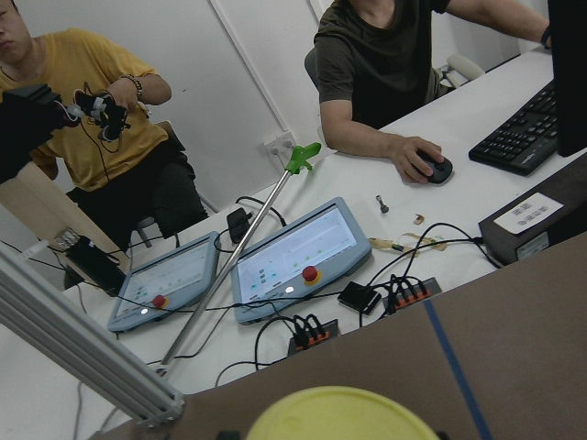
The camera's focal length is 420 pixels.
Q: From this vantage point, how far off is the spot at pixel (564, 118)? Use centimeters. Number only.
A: 54
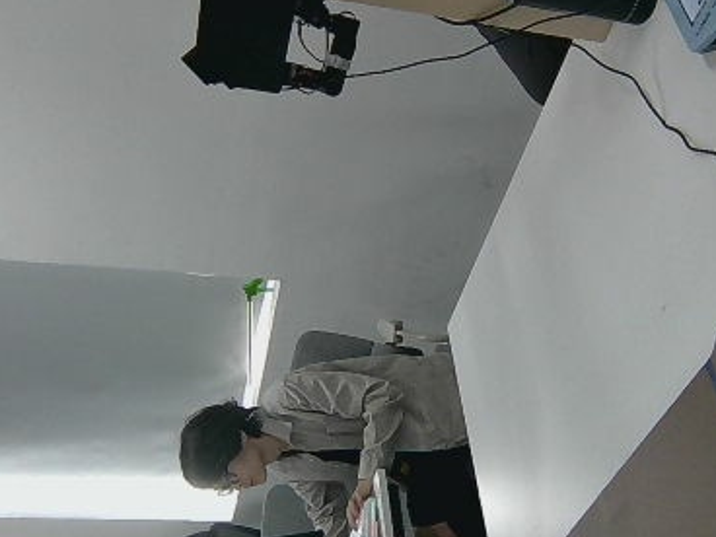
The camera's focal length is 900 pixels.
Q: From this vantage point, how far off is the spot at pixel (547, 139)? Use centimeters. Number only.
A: 139
